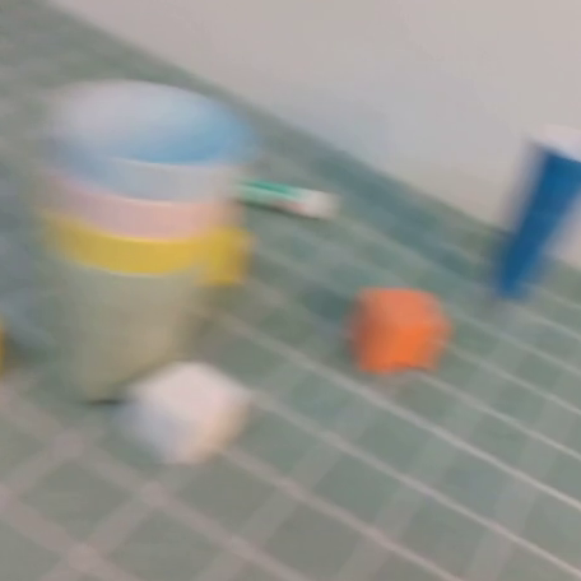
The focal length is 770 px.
### In a top-bottom mirrored copy of this photo, which side shows the orange block at column 398, row 324, right or left?
right

### If this image were displayed mirrored, would the orange block at column 398, row 324 show up on the left or right half?
left

